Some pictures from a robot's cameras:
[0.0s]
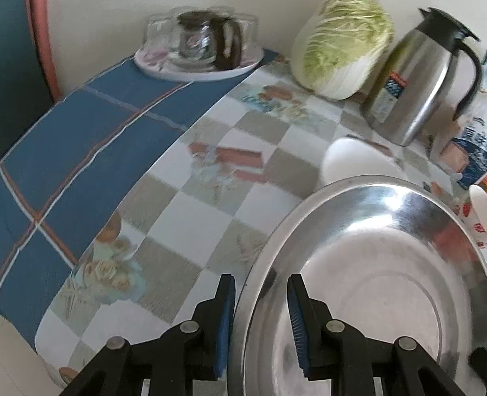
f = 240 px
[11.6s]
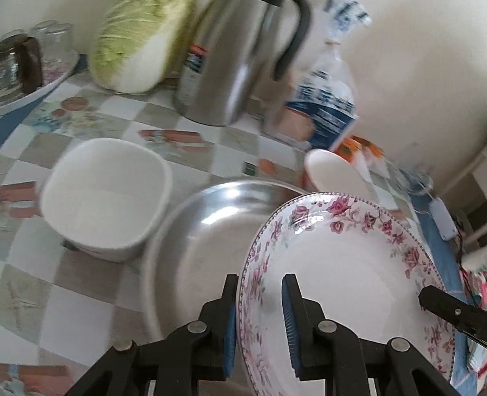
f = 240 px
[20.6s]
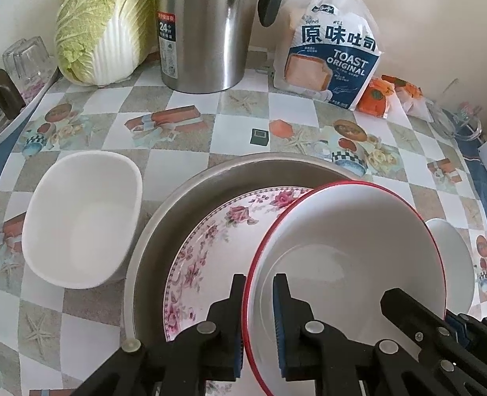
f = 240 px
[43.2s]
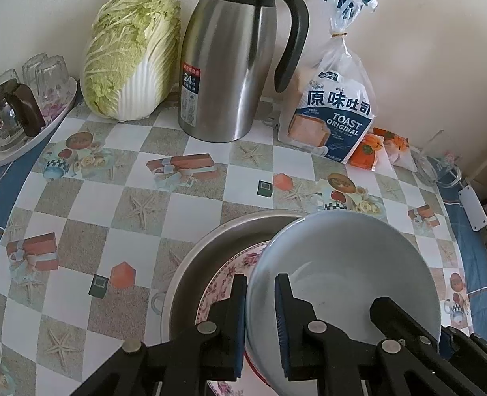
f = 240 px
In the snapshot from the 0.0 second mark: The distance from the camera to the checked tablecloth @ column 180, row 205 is 9.8 inches.
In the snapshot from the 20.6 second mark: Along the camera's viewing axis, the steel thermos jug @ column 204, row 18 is 8.6 inches out.
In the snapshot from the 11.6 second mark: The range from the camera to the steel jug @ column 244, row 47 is 11.4 inches.
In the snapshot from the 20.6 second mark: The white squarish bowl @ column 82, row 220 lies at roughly 8.2 inches from the camera.
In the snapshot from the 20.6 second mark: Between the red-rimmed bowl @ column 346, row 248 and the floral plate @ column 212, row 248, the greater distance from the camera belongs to the floral plate.
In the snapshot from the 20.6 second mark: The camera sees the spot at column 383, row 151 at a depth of 11.8 inches.
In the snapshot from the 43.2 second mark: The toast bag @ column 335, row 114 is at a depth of 12.5 inches.
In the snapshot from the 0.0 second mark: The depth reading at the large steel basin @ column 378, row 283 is 5.5 inches.
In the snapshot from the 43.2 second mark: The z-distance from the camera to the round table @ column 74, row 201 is 10.4 inches.
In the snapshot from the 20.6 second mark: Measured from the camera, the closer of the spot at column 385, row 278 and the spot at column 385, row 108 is the spot at column 385, row 278.
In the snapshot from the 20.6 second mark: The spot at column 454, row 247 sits 7.6 inches from the camera.
